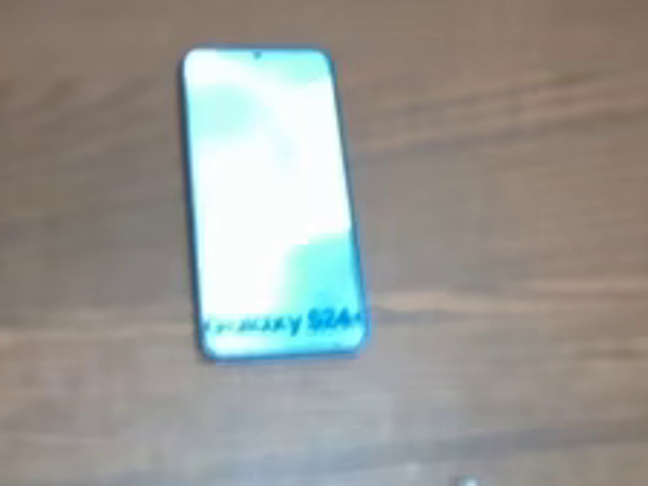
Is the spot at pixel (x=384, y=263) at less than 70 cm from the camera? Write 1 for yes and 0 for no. 1
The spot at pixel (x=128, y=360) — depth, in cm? 40.3 cm.
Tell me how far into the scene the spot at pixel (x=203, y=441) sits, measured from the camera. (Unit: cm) 39.4 cm.
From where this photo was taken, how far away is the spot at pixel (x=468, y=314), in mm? 440 mm.
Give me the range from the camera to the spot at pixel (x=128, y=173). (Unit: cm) 43.9 cm.
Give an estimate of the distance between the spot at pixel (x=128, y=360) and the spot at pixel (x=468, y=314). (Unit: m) 0.158 m.
